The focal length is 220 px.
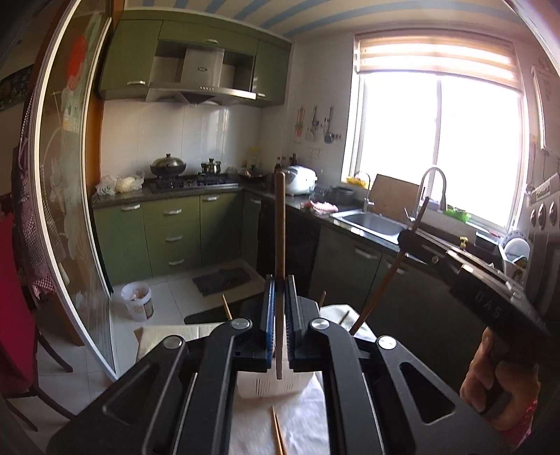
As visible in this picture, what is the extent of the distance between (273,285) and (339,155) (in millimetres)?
1764

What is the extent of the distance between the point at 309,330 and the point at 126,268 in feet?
5.987

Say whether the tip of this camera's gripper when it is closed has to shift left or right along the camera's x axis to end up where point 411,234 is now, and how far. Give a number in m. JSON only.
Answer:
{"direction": "right", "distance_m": 0.107}

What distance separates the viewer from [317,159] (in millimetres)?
1848

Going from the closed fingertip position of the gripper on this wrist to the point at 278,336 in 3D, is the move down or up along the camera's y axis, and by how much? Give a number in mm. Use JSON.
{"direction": "down", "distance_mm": 31}

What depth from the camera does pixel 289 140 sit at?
2.047 meters

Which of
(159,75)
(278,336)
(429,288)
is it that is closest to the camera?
(278,336)

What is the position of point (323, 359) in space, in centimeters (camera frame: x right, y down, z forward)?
(1.7, 4.8, 6.8)

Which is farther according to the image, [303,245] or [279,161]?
[279,161]

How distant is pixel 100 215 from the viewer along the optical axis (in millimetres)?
1140

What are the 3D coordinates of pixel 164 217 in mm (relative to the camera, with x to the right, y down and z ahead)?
(-871, -91, 1483)

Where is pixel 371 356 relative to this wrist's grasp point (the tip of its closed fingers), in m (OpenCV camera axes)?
(0.036, 0.014, -0.064)

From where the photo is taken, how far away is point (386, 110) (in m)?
1.355

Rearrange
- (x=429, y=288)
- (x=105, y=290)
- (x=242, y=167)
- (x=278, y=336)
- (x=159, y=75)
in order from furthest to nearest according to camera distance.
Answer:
(x=242, y=167), (x=159, y=75), (x=105, y=290), (x=429, y=288), (x=278, y=336)

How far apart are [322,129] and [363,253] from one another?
1259 millimetres

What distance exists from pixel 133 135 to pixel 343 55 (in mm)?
2029

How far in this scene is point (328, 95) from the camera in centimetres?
160.4

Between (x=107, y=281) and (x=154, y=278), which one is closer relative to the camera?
(x=107, y=281)

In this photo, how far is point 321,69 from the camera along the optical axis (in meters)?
1.584

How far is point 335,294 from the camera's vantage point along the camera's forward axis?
3.934ft

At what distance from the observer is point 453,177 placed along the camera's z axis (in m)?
1.075

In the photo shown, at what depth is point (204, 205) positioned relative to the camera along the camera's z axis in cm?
166.4

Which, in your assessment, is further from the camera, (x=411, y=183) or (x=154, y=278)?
(x=154, y=278)

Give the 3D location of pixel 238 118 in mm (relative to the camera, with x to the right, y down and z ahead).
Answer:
(-434, -1218, 2110)

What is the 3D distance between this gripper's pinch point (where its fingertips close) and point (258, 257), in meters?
1.702

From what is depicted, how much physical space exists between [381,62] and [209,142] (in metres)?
1.811

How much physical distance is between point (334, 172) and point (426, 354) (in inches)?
59.19
